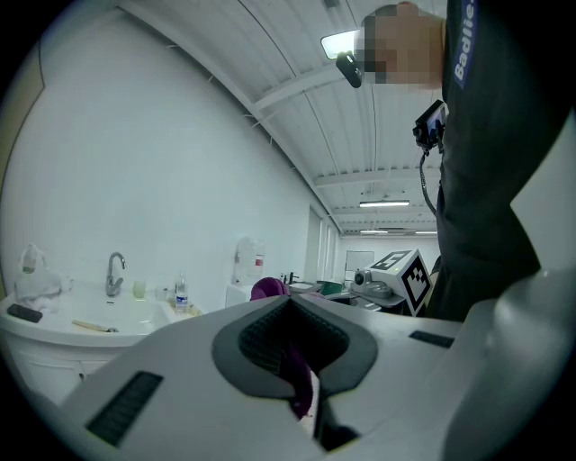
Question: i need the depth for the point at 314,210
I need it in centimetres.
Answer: 364.7 centimetres or so.

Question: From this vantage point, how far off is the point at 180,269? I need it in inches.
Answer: Its depth is about 33.1 inches.

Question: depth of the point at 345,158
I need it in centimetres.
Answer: Roughly 220.9 centimetres.

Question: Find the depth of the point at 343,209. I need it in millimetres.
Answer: That's 4248 millimetres.

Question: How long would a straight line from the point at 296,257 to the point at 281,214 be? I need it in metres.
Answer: Estimated: 0.896 metres.

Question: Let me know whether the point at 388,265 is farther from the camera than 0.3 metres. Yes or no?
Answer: no

